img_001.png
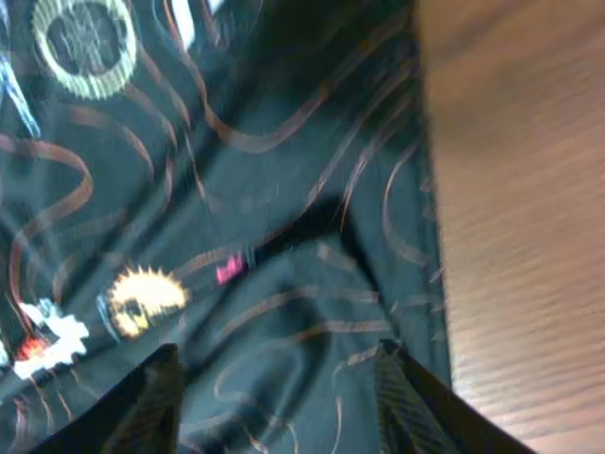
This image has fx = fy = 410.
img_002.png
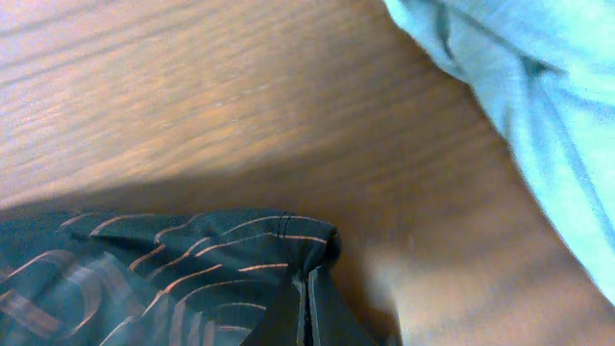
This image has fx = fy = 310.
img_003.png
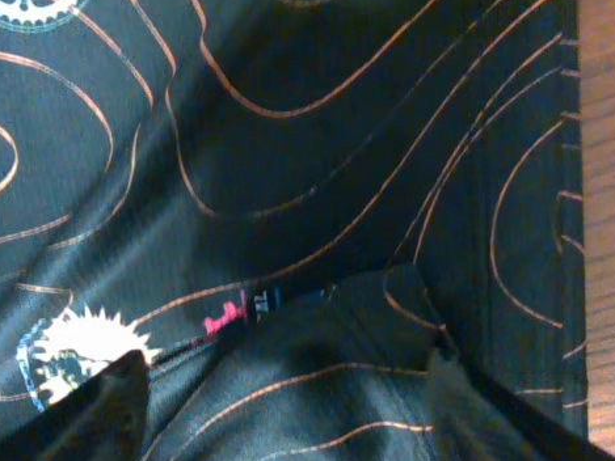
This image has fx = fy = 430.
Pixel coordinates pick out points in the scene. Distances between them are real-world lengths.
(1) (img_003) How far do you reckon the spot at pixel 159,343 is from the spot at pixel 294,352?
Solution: I get 3.7cm.
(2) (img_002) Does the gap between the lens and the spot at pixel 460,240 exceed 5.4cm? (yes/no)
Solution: yes
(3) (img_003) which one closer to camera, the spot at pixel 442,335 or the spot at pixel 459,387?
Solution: It's the spot at pixel 459,387.
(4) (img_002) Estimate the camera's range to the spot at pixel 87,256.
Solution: It's roughly 16.2cm from the lens.
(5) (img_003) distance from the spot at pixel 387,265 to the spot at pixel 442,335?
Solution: I'd say 2.1cm.
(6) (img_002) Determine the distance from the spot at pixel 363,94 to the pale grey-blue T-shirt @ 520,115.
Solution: It comes to 5.9cm.
